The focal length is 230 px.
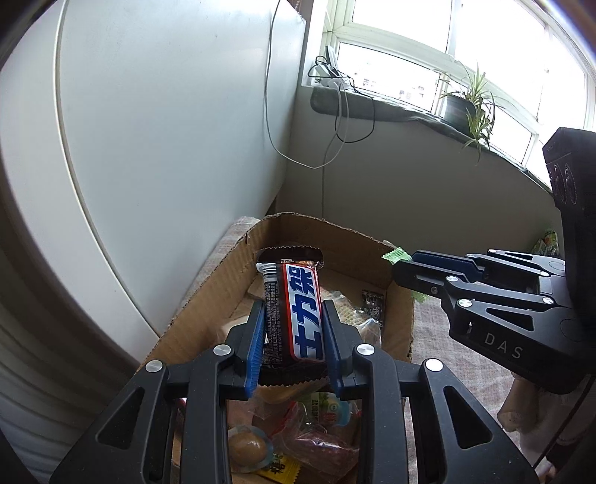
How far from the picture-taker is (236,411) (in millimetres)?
148

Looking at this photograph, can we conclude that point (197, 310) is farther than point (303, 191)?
No

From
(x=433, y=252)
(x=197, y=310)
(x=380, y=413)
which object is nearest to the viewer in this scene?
(x=380, y=413)

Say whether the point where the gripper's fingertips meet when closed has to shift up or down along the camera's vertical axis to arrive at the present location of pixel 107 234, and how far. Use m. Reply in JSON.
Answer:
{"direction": "up", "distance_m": 0.044}

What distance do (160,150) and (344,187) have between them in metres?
0.607

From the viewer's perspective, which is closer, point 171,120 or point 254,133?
point 171,120

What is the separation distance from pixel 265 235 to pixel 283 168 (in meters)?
0.438

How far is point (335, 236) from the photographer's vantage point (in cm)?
26.1

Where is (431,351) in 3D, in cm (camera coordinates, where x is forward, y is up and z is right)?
(21.2, -12.0, 16.0)

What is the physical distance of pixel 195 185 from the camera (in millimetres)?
225

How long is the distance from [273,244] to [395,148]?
512mm

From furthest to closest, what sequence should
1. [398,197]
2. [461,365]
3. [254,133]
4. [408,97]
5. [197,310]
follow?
[408,97] → [398,197] → [254,133] → [461,365] → [197,310]

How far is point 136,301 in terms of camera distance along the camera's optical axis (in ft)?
0.527

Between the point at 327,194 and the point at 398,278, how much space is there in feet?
1.974

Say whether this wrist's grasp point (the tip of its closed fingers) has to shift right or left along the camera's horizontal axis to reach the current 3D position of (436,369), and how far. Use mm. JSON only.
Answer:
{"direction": "right", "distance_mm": 50}

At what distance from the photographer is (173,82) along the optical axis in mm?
130

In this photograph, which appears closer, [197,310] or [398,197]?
[197,310]

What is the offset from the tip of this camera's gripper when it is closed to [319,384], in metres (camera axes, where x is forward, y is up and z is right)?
(0.020, -0.069, 0.020)

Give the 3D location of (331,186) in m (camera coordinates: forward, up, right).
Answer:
(0.693, 0.191, 0.118)

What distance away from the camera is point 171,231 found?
0.202m

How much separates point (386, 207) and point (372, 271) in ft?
1.627

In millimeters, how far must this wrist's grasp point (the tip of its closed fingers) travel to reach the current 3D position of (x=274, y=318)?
26

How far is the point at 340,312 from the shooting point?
0.577ft

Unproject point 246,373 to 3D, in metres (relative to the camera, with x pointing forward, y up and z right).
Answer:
(0.069, -0.043, -0.016)

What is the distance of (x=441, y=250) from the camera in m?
0.728

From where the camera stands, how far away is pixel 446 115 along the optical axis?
0.541 m

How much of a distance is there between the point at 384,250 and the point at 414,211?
0.531m
